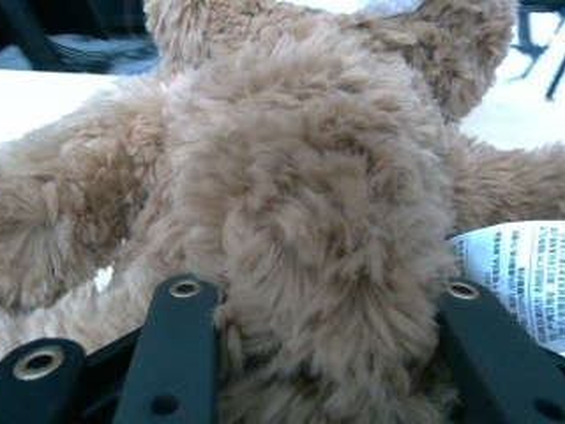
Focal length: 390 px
Depth estimate for the spot at (523, 143), please. Tell me briefly.
322 mm.
Depth estimate for the spot at (60, 25), please. Tell me briefly.
1390 mm.
Depth estimate for the spot at (30, 62), please. Tell me briefly.
1502 mm.
Depth estimate for the spot at (13, 115), please. Tell me briefly.
420 mm.
